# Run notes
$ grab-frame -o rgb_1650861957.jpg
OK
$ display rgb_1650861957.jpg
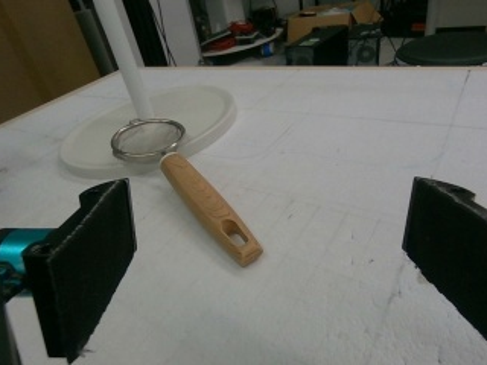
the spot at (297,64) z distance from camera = 67.6 inches
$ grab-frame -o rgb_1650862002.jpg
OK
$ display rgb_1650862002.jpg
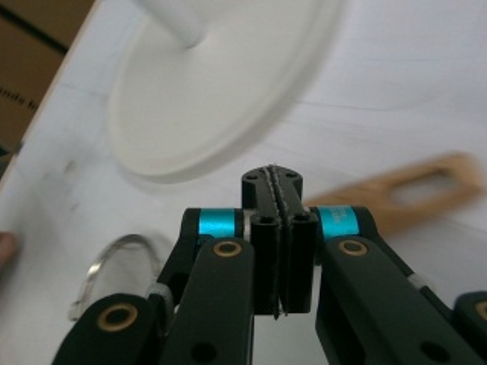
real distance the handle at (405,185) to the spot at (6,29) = 77.5 inches
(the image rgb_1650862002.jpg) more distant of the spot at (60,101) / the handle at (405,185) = The spot at (60,101)
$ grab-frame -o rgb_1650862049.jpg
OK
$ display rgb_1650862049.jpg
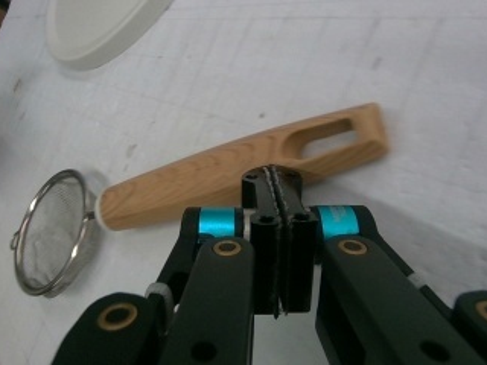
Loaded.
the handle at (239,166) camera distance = 4.0 inches
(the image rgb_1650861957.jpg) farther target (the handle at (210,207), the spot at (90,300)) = The handle at (210,207)
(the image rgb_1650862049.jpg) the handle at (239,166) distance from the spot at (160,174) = 1.5 inches
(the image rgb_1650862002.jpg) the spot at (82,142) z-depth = 12.6 inches
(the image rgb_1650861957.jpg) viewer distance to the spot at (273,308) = 6.6 inches
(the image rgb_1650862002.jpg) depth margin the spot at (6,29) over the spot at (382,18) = 53.8 inches
